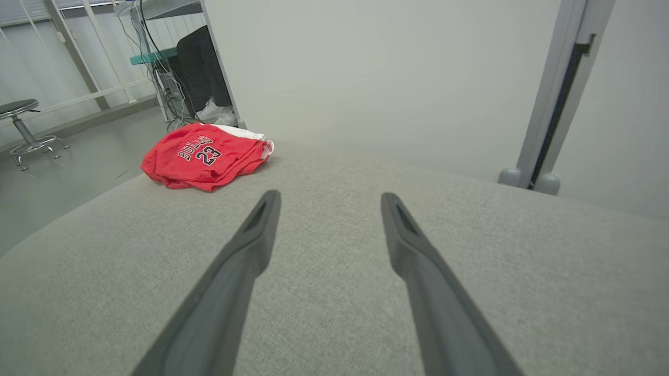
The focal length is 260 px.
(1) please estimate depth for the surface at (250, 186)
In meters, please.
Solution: 0.366 m
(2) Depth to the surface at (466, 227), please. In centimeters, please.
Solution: 25.2 cm
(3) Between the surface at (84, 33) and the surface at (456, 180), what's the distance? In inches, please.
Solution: 134.0 in
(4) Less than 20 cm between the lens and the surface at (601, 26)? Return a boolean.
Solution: false
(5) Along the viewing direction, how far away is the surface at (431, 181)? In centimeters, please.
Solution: 33.5 cm
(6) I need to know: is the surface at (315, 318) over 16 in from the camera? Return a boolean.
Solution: false
